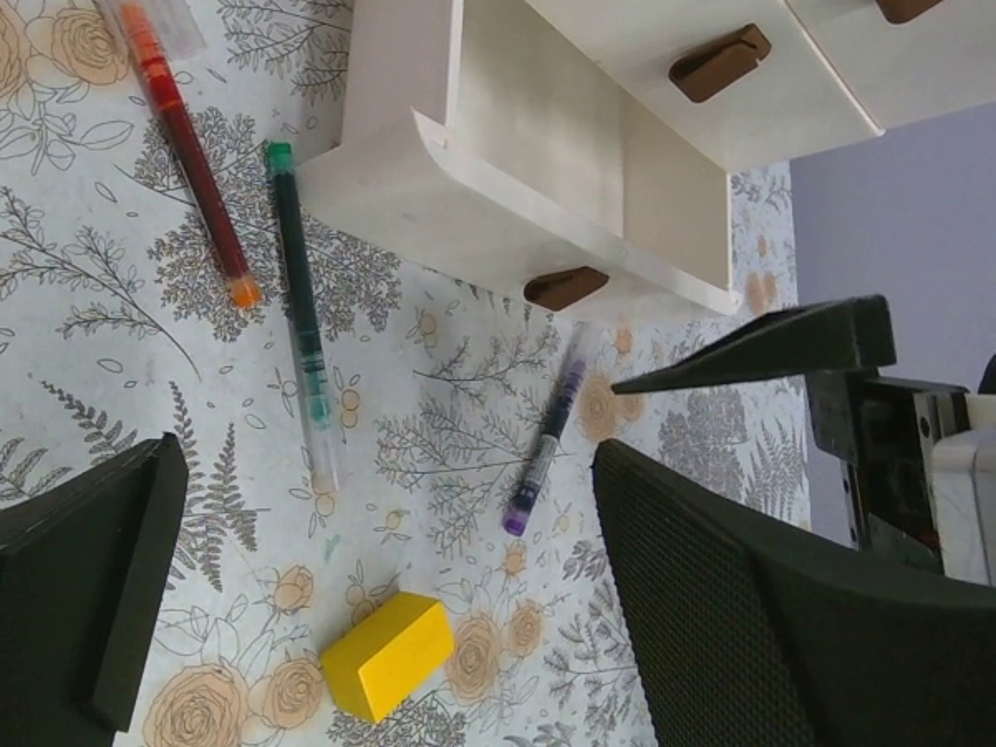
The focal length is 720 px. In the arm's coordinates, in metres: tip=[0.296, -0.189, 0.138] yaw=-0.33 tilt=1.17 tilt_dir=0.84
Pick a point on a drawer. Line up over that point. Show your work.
Drawer: at (993, 47)
Spot straight below the gripper: (129, 449)
Error right in the image ≈ 0.261 m
Error up in the image ≈ 0.167 m
Image right, in the arm's axes = (cos(yaw), sin(yaw)) = (cos(-0.33), sin(-0.33)) = (0.946, -0.324)
Image up, in the arm's axes = (-sin(yaw), cos(yaw)) = (0.324, 0.946)
Move = error right · image right + error up · image up = 0.261 · (0.946, -0.324) + 0.167 · (0.324, 0.946) = (0.301, 0.073) m
Goal = tip + move = (0.296, -0.189) + (0.301, 0.073) = (0.597, -0.116) m
Distance to move = √(0.301² + 0.073²) = 0.310 m
Lined up to begin with (within 0.02 m)? 0.310 ≥ 0.02, so no
